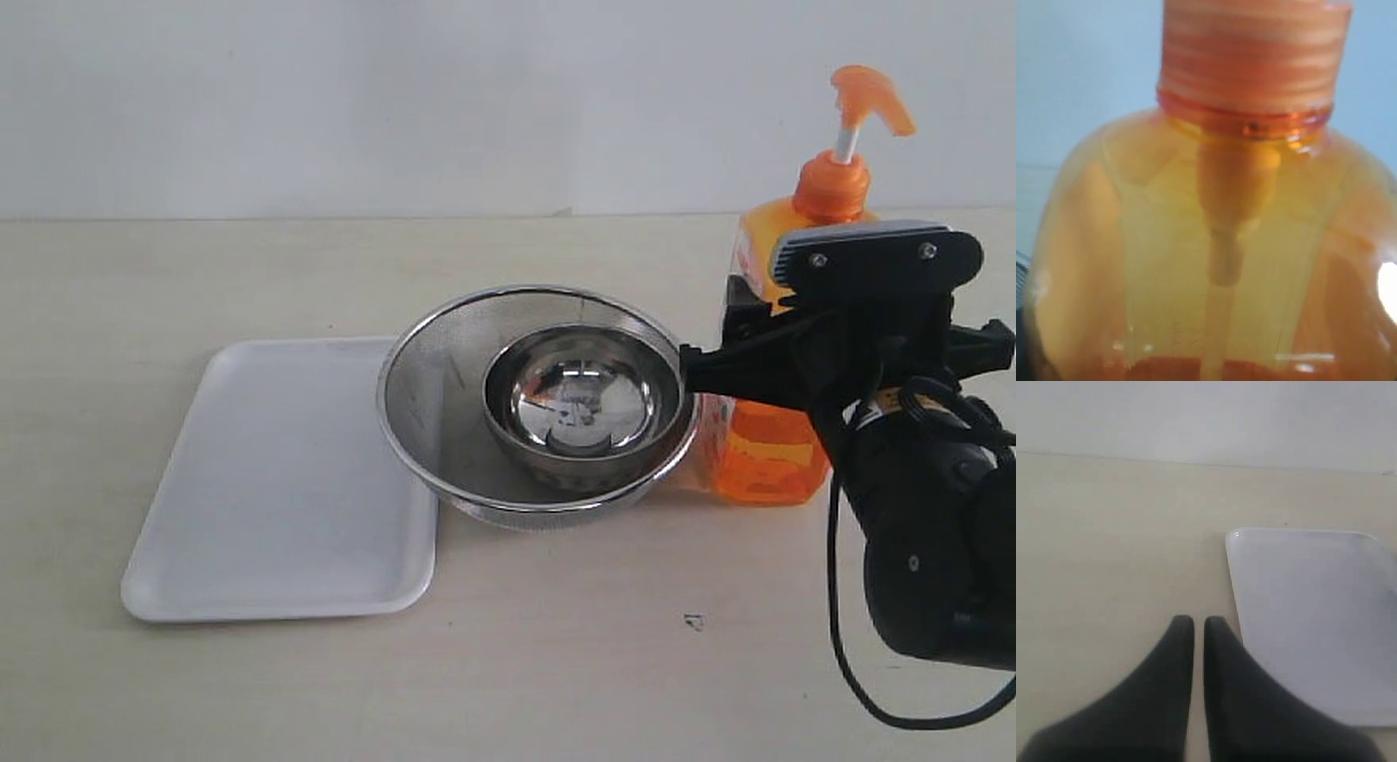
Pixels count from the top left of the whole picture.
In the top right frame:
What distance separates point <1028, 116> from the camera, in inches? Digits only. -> 17.3
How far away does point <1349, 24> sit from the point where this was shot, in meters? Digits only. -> 0.378
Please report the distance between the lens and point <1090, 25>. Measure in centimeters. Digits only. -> 38.5
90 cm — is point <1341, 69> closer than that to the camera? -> yes
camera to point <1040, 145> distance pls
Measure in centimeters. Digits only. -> 45.9
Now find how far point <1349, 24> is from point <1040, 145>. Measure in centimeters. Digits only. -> 35.9
